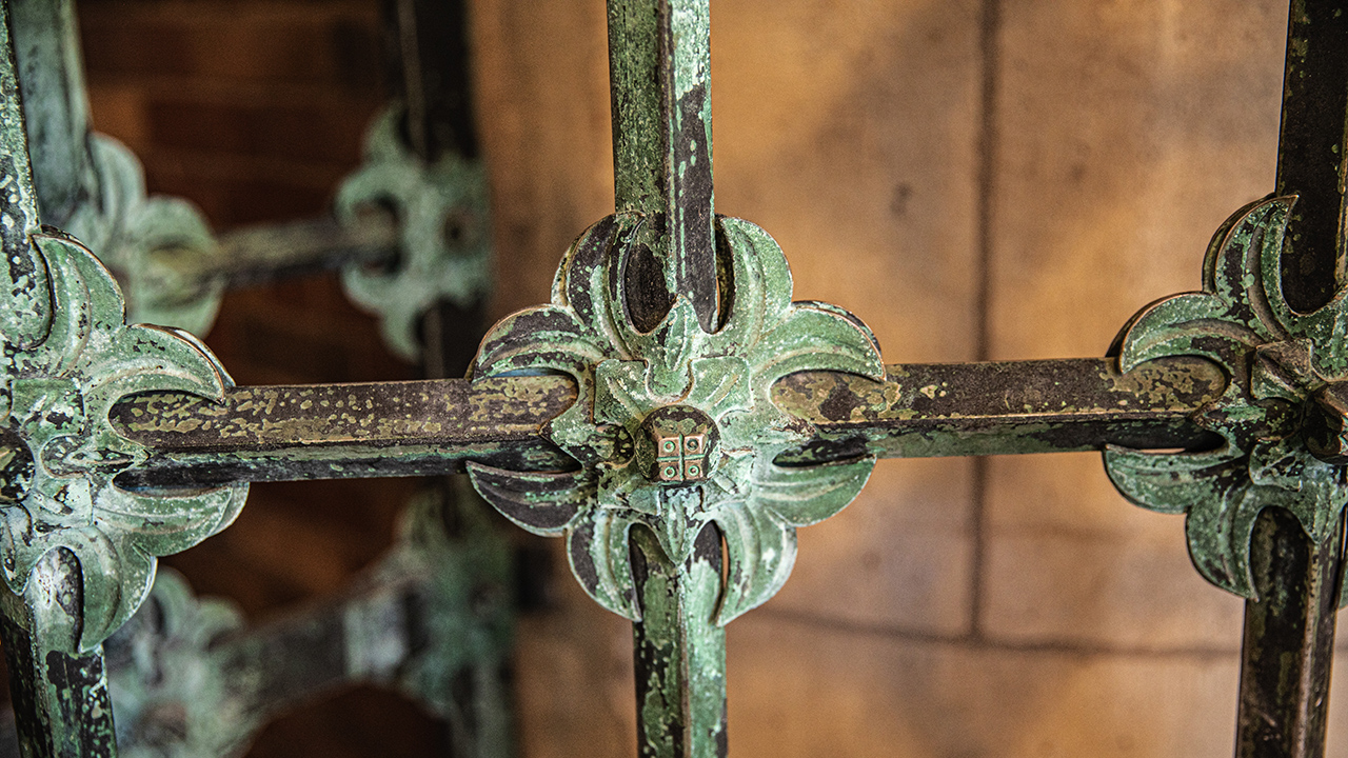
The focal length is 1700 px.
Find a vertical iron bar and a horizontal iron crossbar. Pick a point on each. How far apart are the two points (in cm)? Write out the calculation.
Vertical iron bar: at (678, 651), depth ≈ 42.7 cm
Horizontal iron crossbar: at (523, 414), depth ≈ 41.6 cm
Gap across the image ≈ 7.0 cm
Depth gap = 42.7 - 41.6 = 1.1 cm
Straight-line distance = √(gap across the image² + depth gap²) = √(7.0² + 1.1²) = 7.1 cm
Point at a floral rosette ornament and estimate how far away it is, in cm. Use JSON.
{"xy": [675, 416], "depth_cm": 40.3}
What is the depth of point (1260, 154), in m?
0.563
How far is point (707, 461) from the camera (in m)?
0.404
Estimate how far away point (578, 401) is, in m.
0.414
